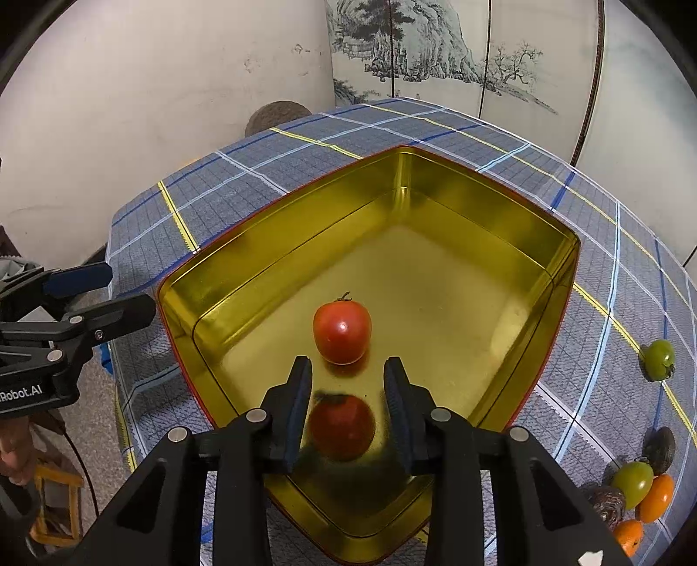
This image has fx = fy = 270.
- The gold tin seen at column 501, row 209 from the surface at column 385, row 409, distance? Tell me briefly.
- Roughly 178 millimeters.
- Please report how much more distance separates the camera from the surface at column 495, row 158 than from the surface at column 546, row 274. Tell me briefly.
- 129 millimeters farther.
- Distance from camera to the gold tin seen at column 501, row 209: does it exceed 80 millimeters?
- yes
